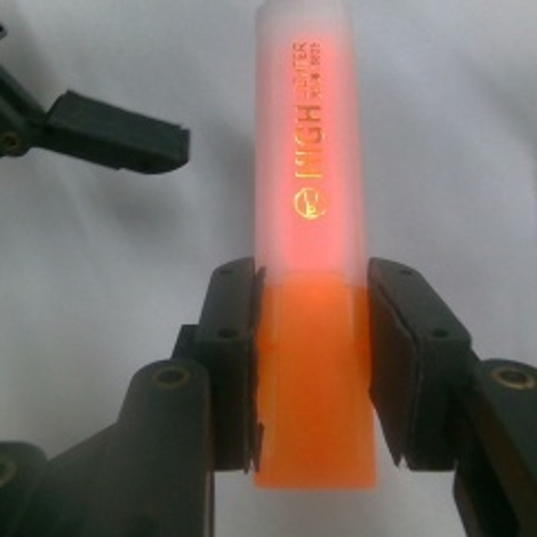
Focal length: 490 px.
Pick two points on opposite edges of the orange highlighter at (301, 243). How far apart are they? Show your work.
True size ≈ 1.9 cm
Edges: (256, 243), (363, 243)
Apparent size = 363 − 256 = 107 px
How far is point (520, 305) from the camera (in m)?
0.16
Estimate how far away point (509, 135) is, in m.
0.18
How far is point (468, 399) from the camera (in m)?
0.07
